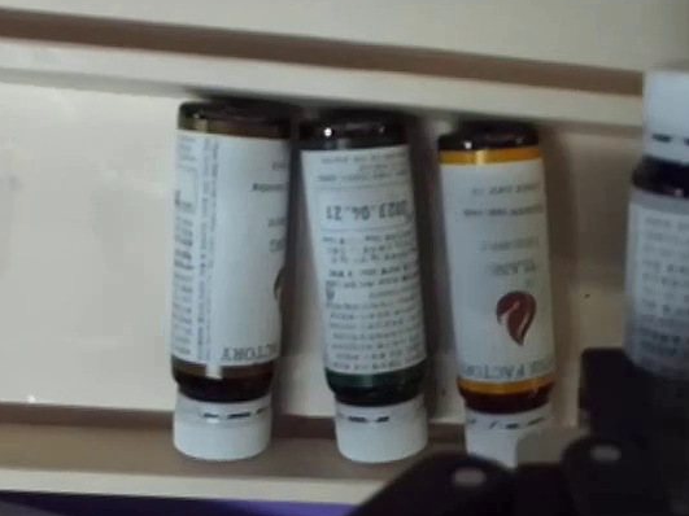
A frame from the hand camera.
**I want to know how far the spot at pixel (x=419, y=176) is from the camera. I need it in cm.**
The camera is 22.1 cm from the spot at pixel (x=419, y=176).

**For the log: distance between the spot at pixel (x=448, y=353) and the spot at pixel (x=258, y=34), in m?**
Roughly 0.085 m in a straight line.

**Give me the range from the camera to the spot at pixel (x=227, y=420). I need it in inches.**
Estimated at 8.7 in.

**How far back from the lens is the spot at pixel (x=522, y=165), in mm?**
207 mm or so.

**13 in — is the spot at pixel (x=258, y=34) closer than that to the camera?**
yes

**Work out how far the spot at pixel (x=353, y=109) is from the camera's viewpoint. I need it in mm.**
The camera is 214 mm from the spot at pixel (x=353, y=109).

